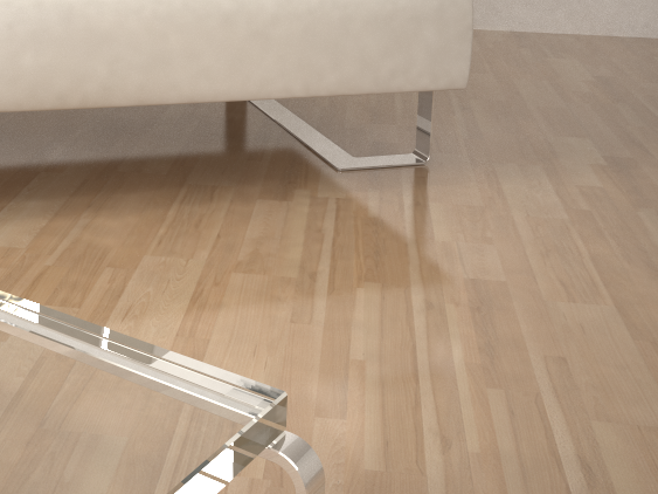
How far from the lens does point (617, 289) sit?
160 centimetres

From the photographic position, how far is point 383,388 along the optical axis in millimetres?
1290

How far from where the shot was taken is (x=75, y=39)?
5.24ft

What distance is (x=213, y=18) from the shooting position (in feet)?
5.50

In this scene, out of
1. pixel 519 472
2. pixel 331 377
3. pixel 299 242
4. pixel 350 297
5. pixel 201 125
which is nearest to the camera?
pixel 519 472

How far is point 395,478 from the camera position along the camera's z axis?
1.13m

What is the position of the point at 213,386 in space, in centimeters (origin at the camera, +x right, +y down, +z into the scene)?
(-8, 10, 76)

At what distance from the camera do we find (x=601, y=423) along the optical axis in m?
1.25

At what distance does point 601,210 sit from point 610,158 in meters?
0.34

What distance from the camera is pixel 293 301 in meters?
1.49

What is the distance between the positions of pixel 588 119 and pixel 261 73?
1.06 metres

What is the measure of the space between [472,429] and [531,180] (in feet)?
3.01

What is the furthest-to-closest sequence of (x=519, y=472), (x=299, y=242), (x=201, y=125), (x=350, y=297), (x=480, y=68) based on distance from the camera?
(x=480, y=68) > (x=201, y=125) > (x=299, y=242) > (x=350, y=297) > (x=519, y=472)

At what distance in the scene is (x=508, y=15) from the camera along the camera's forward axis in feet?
11.8

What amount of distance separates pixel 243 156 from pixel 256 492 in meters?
1.09

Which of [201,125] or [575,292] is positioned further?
[201,125]

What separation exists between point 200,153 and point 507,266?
2.37 feet

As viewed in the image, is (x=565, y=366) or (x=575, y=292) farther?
(x=575, y=292)

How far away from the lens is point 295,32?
5.70 ft

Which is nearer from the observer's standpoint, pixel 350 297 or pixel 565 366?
pixel 565 366

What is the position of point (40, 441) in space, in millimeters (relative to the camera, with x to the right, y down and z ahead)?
(-184, 122, 683)

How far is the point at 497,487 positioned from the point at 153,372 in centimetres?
48

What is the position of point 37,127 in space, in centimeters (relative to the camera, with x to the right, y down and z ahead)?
(-64, -25, 221)
